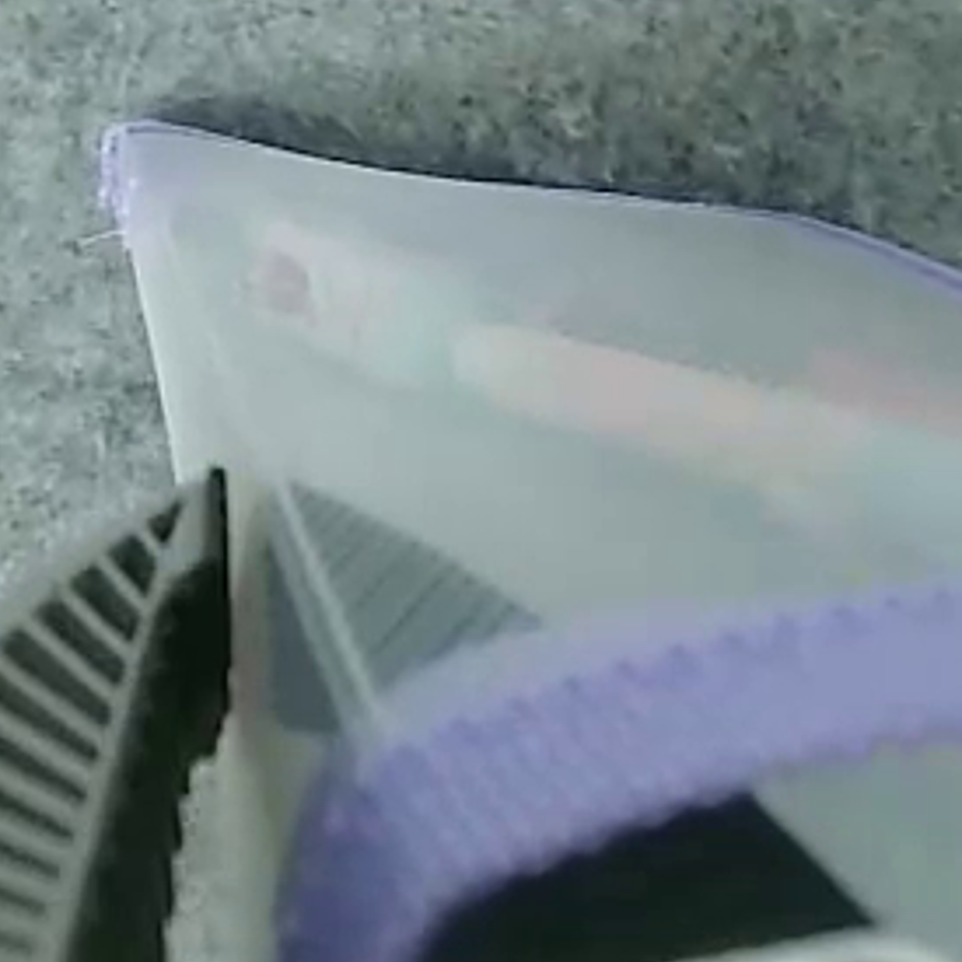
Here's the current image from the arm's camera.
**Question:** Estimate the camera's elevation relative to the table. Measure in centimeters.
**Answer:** 28.8cm

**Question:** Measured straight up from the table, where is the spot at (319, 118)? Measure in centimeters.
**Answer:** 0.0cm

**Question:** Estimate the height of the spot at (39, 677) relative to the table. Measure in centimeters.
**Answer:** 17.6cm

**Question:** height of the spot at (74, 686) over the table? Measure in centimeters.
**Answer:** 17.7cm

